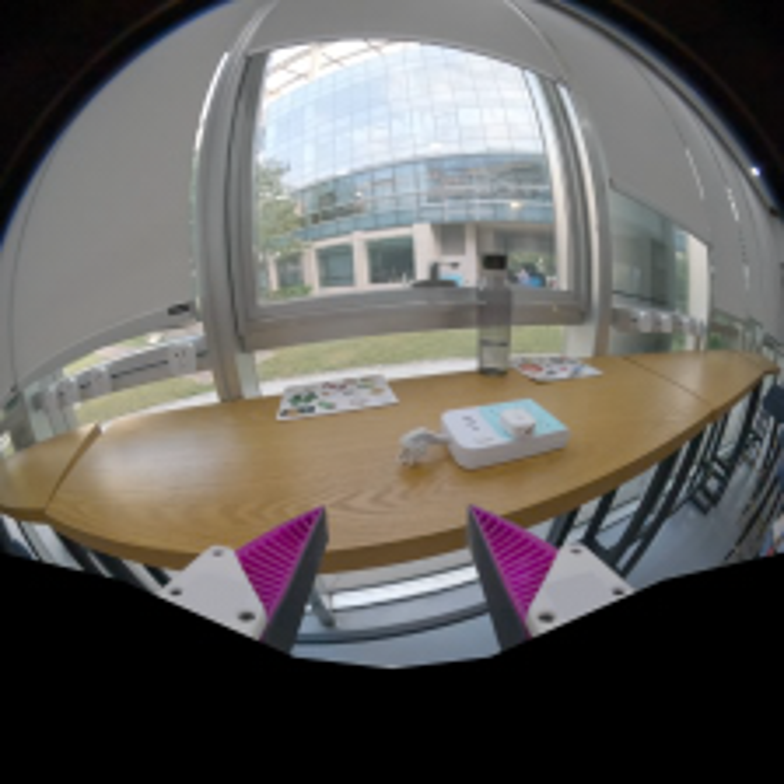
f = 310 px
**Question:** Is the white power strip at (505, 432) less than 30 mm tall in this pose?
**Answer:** No

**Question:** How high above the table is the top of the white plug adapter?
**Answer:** Roughly 52 mm

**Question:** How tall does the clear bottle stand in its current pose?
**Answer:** Roughly 237 mm

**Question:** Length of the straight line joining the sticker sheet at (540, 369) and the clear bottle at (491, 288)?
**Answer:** Roughly 225 mm

